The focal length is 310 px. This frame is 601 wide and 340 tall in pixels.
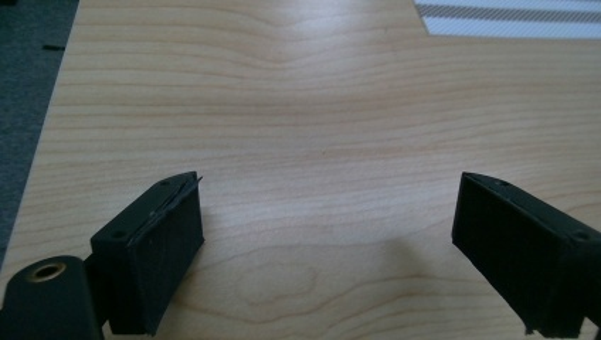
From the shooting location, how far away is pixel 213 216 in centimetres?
10.5

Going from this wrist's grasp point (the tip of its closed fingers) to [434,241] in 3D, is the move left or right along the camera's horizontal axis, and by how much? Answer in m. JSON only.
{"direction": "right", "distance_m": 0.039}

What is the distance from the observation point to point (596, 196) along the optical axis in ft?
0.430

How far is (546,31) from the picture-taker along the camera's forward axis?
180mm

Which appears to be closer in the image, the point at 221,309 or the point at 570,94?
the point at 221,309

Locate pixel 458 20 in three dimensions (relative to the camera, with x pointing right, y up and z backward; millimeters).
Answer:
(90, 85, -173)

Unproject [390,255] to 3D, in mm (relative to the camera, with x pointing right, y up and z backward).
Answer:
(31, -30, -107)

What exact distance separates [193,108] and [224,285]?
2.74 inches

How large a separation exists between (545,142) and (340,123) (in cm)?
9.7

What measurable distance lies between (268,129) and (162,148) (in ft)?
0.133

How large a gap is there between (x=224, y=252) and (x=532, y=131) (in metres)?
0.147

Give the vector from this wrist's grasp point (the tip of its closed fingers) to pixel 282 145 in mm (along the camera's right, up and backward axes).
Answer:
(-17, 17, -8)

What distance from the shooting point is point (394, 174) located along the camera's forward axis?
122 millimetres

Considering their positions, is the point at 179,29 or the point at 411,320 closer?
the point at 411,320

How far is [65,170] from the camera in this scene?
106 millimetres

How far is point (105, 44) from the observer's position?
0.132 metres

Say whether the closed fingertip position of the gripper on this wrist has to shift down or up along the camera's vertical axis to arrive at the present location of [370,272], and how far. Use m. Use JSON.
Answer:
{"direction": "down", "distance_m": 0.027}

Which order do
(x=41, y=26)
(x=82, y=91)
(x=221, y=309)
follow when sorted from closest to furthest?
(x=221, y=309), (x=82, y=91), (x=41, y=26)

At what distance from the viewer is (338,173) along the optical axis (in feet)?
0.390

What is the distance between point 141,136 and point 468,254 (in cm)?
11.7

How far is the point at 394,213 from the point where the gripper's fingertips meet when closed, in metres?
0.027

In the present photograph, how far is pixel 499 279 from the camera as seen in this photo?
7.7 centimetres

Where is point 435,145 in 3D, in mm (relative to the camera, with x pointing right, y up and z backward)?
(58, 11, -132)

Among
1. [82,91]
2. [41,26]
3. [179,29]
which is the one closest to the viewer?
[82,91]

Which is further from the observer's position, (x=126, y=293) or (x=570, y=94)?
(x=570, y=94)

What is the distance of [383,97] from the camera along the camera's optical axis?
14.0 centimetres

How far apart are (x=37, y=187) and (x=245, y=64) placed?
9.0cm
